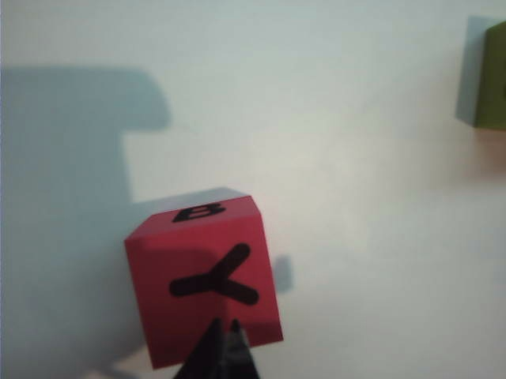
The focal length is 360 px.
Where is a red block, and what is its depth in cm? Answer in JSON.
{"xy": [199, 262], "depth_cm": 13.2}
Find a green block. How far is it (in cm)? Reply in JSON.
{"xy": [491, 110], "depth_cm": 17.9}
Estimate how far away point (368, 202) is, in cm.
19.0
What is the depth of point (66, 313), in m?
0.180
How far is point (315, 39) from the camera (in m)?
0.179
